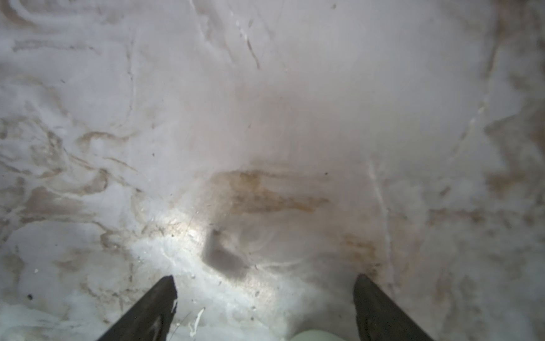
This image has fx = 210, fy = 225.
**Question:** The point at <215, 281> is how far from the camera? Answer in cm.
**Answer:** 11.1 cm

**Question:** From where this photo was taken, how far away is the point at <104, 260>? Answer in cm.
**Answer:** 12.0 cm

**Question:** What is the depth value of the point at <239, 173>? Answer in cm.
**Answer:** 10.1 cm

